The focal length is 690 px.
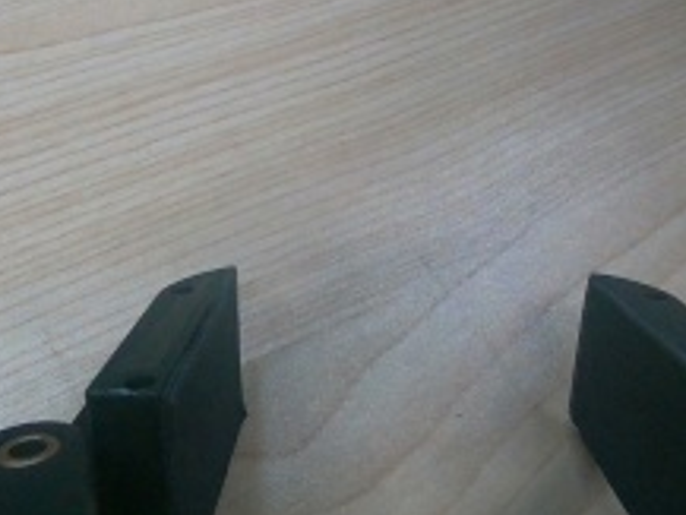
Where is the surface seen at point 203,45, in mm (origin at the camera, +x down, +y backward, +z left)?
(-46, -153, 30)

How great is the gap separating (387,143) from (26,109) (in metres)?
0.073

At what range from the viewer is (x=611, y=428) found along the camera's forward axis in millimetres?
86

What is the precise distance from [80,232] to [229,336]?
0.166ft

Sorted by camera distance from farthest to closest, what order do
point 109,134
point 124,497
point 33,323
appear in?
point 109,134
point 33,323
point 124,497

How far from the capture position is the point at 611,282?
9.2cm

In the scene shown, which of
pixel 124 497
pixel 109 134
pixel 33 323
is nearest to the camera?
pixel 124 497

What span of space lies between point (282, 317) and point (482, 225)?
42 mm

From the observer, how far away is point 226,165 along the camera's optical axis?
0.135m

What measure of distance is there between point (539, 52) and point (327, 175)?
0.198ft

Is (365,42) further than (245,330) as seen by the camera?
Yes

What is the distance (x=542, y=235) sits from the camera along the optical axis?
129mm

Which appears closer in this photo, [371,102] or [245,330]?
[245,330]

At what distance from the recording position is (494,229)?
0.426 ft

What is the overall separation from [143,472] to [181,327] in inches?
0.71

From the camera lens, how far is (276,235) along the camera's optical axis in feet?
0.415

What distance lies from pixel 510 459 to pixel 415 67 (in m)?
0.087

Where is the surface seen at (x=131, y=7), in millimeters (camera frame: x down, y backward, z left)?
(-56, -158, 48)

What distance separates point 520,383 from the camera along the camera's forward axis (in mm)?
113

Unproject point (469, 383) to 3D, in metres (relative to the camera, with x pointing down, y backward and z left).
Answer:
(0.021, -0.112, -0.021)

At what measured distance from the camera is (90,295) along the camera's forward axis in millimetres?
118

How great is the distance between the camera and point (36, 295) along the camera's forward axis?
0.117m

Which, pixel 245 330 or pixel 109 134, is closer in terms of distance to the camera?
pixel 245 330
